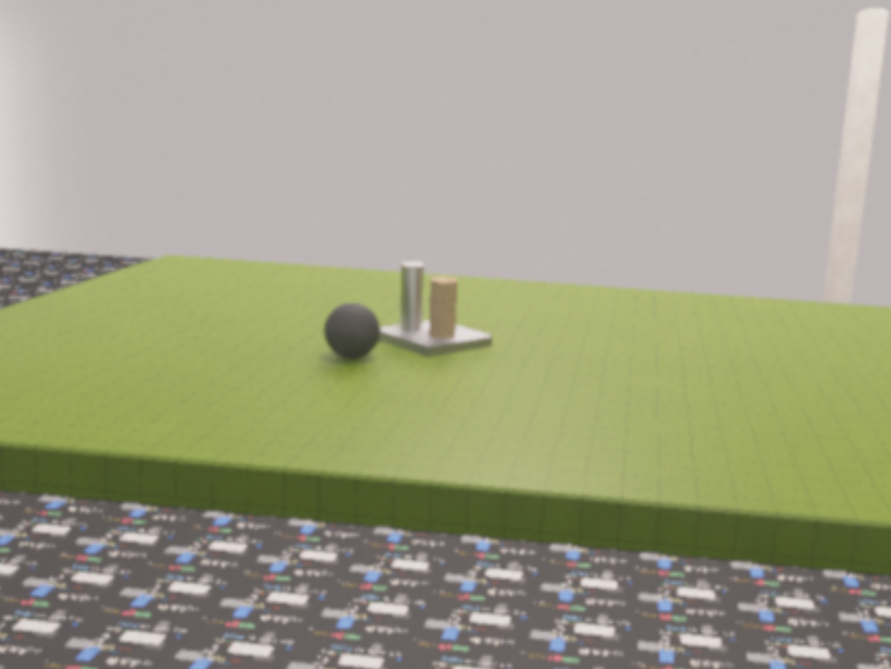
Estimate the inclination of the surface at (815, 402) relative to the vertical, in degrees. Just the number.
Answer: 90
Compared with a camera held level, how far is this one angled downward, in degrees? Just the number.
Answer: 13
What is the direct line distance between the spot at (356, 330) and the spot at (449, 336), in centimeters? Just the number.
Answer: 9.2
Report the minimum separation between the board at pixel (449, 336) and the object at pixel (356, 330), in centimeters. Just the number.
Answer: 3.1
